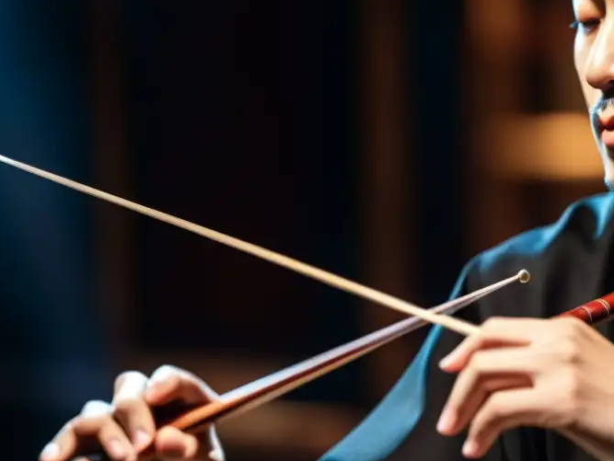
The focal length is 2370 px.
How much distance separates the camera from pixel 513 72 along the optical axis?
577 centimetres

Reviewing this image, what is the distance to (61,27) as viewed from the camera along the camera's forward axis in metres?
6.42

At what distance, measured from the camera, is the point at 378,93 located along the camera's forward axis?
5977 mm

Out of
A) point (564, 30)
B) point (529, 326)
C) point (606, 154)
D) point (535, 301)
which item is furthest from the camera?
point (564, 30)

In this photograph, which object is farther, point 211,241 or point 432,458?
point 211,241

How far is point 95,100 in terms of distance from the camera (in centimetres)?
644

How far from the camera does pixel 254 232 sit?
6.52 meters

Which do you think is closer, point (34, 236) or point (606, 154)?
point (606, 154)

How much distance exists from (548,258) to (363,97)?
310 centimetres

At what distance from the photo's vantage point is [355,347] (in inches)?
82.5

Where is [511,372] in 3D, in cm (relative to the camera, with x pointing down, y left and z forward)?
(11, -16, 186)

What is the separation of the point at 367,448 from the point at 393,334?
726 millimetres

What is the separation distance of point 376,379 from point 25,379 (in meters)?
1.05

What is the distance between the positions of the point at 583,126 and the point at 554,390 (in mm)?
3873

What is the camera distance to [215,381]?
6.36 meters

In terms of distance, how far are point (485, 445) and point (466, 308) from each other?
1144 mm

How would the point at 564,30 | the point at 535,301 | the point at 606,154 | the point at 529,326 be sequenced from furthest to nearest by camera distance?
the point at 564,30, the point at 535,301, the point at 606,154, the point at 529,326

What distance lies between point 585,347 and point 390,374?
158 inches

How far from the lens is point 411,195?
19.7 feet

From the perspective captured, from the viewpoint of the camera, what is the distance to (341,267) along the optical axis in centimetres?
622

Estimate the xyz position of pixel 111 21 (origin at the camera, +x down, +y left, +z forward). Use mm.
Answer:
(-564, 526, 6409)

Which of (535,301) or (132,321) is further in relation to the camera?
(132,321)

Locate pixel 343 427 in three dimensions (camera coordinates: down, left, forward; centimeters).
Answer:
(51, -9, 611)
